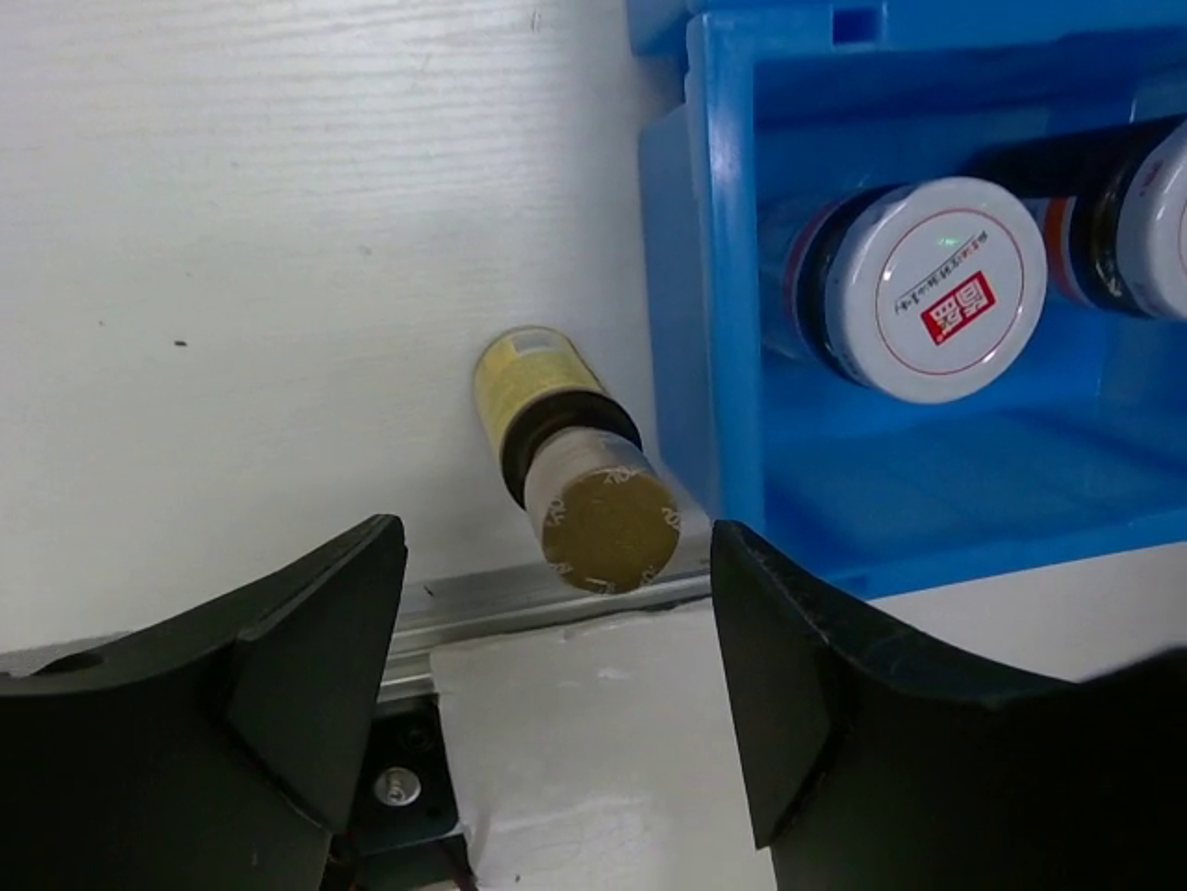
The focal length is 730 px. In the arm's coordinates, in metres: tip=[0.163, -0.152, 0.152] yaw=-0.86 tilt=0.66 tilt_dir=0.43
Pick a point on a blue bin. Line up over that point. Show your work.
Blue bin: at (1058, 464)
Going straight down, the gripper lands at: (553, 534)
Gap right in the picture ≈ 0.198 m
Gap up in the picture ≈ -0.016 m (measured in the arm's xy plane; from this camera angle, the point appears above the landing spot)
Picture right, in the arm's axes = (cos(yaw), sin(yaw)) = (cos(-0.86), sin(-0.86)) = (0.652, -0.758)
Picture up, in the arm's axes = (-sin(yaw), cos(yaw)) = (0.758, 0.652)
Move = gap right × picture right + gap up × picture up = 0.198 × (0.652, -0.758) + (-0.016) × (0.758, 0.652) = (0.117, -0.161) m
Goal = tip + move = (0.163, -0.152) + (0.117, -0.161) = (0.280, -0.313) m
Distance to move = √(0.117² + (-0.161)²) = 0.199 m
Lined up to begin with (within 0.02 m)? 0.199 ≥ 0.02, so no
